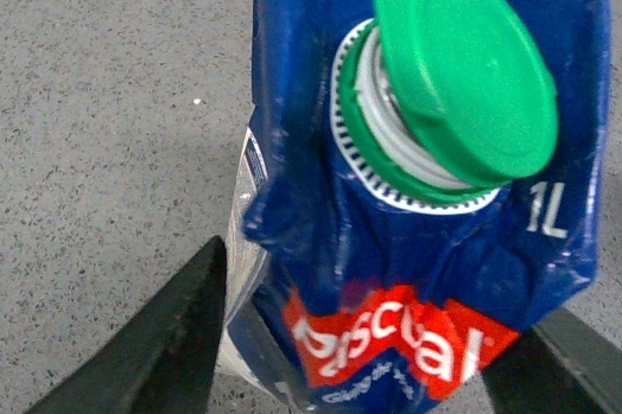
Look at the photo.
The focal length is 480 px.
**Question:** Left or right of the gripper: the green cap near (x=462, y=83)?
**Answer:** Right.

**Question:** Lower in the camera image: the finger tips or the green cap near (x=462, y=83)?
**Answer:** The finger tips.

